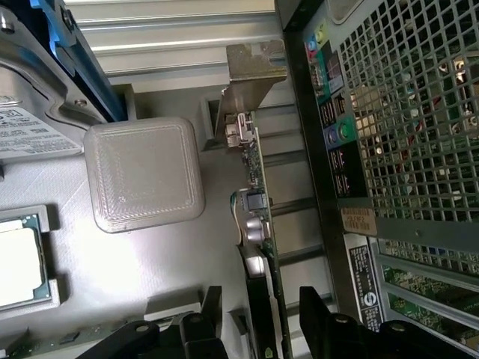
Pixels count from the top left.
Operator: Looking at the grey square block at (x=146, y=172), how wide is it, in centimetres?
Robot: 2.7 centimetres
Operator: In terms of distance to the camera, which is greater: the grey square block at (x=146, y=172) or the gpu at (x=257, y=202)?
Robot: The gpu
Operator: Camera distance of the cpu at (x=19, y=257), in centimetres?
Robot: 17.6 centimetres
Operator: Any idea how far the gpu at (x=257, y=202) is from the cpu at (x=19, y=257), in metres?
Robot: 0.151 metres
